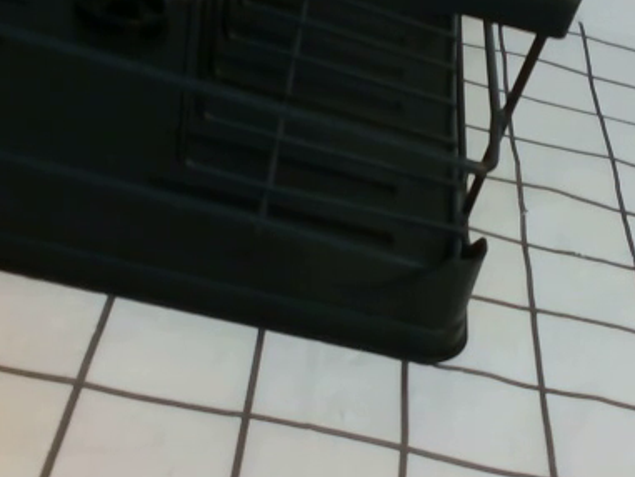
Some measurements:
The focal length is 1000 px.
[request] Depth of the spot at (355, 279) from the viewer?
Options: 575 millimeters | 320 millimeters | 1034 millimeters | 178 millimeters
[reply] 320 millimeters
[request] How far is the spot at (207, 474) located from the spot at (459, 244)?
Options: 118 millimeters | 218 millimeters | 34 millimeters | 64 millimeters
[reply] 118 millimeters
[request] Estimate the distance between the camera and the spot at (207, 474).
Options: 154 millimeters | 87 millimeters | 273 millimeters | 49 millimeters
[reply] 273 millimeters
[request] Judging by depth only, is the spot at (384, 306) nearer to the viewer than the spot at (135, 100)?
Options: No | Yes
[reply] Yes
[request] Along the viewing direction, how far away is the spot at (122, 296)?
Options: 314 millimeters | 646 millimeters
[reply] 314 millimeters
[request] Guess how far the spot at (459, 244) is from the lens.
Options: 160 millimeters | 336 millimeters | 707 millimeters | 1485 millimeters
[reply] 336 millimeters
